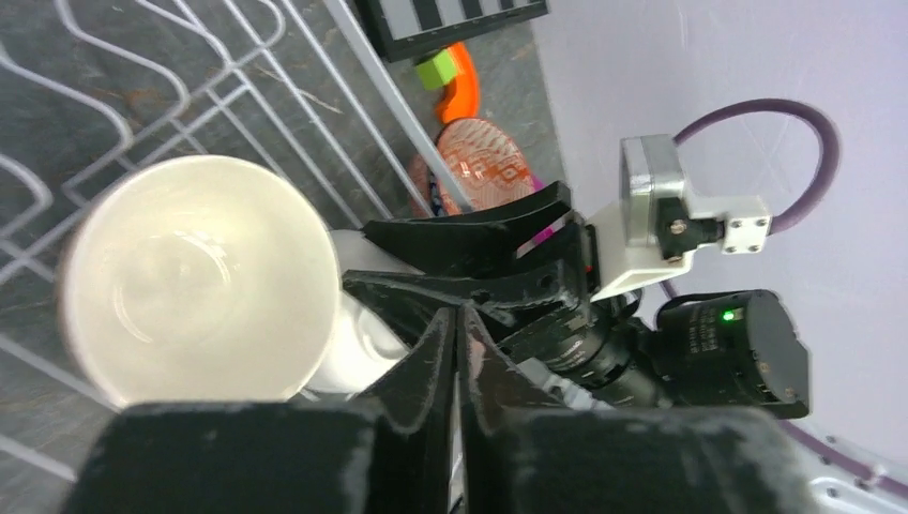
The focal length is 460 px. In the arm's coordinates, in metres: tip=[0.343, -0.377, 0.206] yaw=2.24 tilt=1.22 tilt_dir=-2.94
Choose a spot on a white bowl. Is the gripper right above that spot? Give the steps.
White bowl: at (199, 283)
Going straight down, the gripper lands at: (237, 314)
Gap right in the image ≈ -0.016 m
Gap up in the image ≈ 0.017 m
Image right, in the arm's axes = (cos(yaw), sin(yaw)) = (cos(2.24), sin(2.24)) = (-0.620, 0.784)
Image up, in the arm's axes = (-sin(yaw), cos(yaw)) = (-0.784, -0.620)
Move = gap right × image right + gap up × image up = -0.016 × (-0.620, 0.784) + 0.017 × (-0.784, -0.620) = (-0.003, -0.023) m
Target = tip + move = (0.343, -0.377) + (-0.003, -0.023) = (0.340, -0.400) m
Length of the move = √((-0.003)² + (-0.023)²) = 0.023 m
Lined up (within 0.02 m)? 0.023 ≥ 0.02, so no
